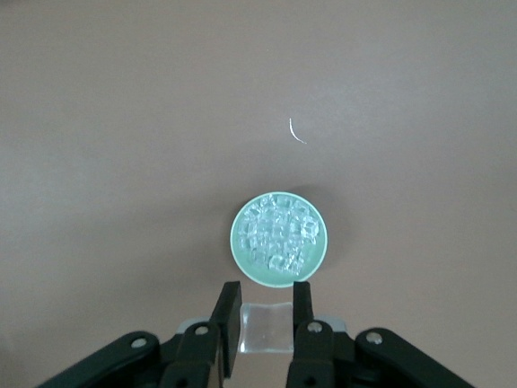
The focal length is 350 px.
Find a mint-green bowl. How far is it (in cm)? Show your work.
Pixel: (267, 277)
Edges: (231, 239), (327, 239)
Size in the image = 327 - 231 = 96 px
Real size ≈ 13.4 cm
Depth = focal length * real size / size in the image = 350 * 13.4 / 96 = 48.9 cm
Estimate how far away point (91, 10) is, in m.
0.515
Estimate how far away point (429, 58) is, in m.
0.516
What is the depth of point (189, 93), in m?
0.520
